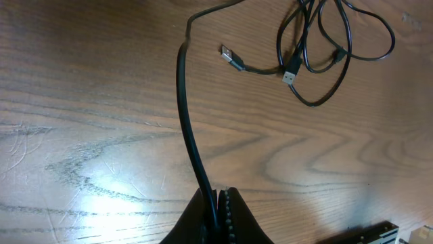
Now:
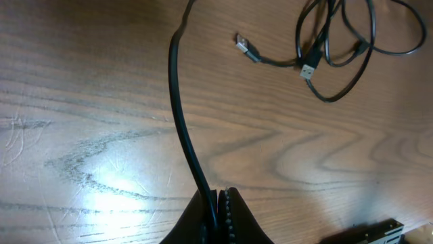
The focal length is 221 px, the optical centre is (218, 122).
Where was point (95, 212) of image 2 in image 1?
[93, 214]
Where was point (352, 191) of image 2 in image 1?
[343, 193]
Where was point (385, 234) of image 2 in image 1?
[381, 236]
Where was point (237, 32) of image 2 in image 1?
[222, 44]
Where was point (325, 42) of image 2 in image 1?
[304, 50]
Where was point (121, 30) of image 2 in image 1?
[116, 45]
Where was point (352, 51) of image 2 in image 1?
[331, 59]
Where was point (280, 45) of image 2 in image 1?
[263, 55]
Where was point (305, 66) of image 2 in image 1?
[286, 72]
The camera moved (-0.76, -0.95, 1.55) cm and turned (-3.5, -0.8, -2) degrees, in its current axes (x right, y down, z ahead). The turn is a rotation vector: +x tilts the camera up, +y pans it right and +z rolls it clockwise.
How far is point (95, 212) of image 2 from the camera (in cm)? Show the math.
In image 1: (93, 214)
Lens distortion: small
Without the rotation = (93, 214) rotated by (3.5, 0.8, 2) degrees = (97, 194)
Shift in y = 194 − 212 = -18 px
Pixels from centre = 194 − 122 = 72 px
Depth = (focal length × move down − pixels from centre × move ahead) ÷ shift = (221 × (-0.95) − 72 × 1.55) ÷ (-18) = (-209.95 − 111.6) ÷ (-18) = -321.55 ÷ (-18) = 17.9 cm
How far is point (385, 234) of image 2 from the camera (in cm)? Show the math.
In image 1: (381, 236)
Lens distortion: small
Without the rotation = (381, 236) rotated by (3.5, 0.8, 2) degrees = (377, 226)
Shift in x = 377 − 385 = -8 px, too small to triangulate
Depth by eye ≈ 46.4 cm
